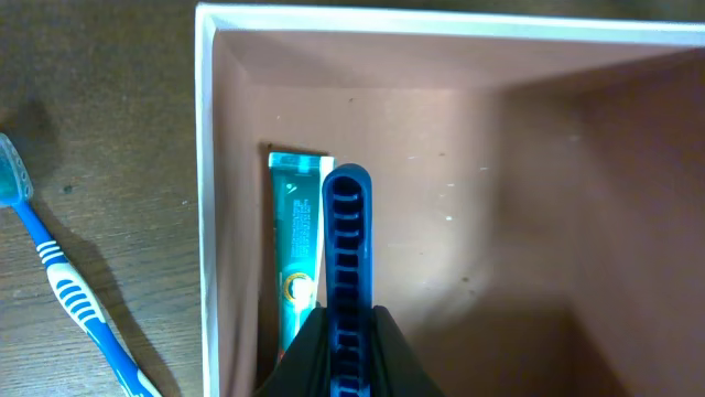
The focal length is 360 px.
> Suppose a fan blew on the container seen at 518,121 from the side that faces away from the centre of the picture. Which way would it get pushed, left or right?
Left
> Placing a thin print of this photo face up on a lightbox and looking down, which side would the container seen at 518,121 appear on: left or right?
Right
